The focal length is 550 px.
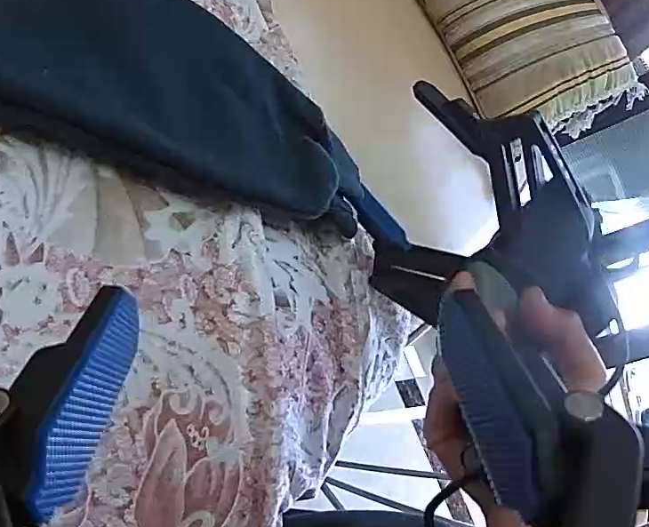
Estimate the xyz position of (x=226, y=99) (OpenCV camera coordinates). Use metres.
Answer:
(-0.047, -0.078, 0.253)

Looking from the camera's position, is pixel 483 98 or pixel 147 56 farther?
pixel 483 98

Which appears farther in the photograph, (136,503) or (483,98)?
(483,98)

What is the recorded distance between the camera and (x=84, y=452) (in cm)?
8.5

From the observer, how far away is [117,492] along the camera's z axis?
0.527 feet

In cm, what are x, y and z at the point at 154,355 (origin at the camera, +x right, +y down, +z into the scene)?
(-6.1, 3.5, 19.1)

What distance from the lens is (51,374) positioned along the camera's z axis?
0.273 ft

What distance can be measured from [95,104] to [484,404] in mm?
177

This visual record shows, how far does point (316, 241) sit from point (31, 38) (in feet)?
0.60

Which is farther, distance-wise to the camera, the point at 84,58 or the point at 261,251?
the point at 261,251

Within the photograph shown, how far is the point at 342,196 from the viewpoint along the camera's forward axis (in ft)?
1.04

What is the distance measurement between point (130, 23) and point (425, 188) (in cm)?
33.2

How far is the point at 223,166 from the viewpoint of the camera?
0.24 meters

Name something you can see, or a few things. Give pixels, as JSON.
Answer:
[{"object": "floral bedspread", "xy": [119, 279]}]

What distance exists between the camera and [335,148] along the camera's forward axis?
0.32 meters

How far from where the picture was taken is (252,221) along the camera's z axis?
265 mm

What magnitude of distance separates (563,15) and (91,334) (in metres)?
0.69

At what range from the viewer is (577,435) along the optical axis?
0.246 feet
